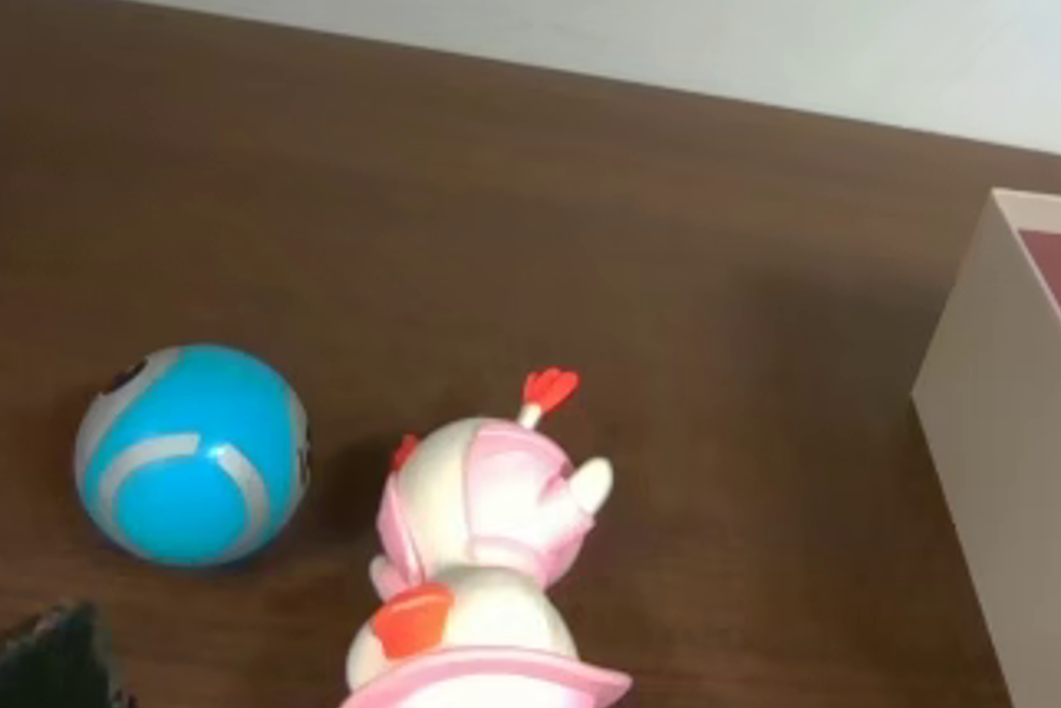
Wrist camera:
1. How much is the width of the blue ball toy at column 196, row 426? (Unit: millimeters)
The blue ball toy at column 196, row 426 is roughly 55 millimeters across.
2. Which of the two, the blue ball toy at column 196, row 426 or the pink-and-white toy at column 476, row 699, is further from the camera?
Of the blue ball toy at column 196, row 426 and the pink-and-white toy at column 476, row 699, the camera is farther from the blue ball toy.
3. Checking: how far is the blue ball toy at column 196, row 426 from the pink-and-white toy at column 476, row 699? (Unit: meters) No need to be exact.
The segment joining the blue ball toy at column 196, row 426 and the pink-and-white toy at column 476, row 699 has a length of 0.10 meters.
